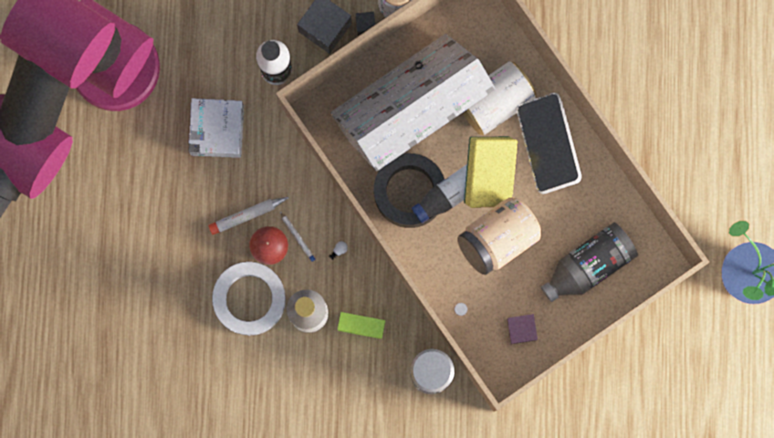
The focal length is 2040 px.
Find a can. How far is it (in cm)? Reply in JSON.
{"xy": [500, 99], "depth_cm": 323.1}
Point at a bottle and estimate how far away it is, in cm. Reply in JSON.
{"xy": [307, 310], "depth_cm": 311.5}
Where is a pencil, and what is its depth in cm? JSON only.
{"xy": [298, 237], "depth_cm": 327.5}
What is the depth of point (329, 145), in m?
3.297
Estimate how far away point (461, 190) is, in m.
3.197
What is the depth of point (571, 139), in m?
3.297
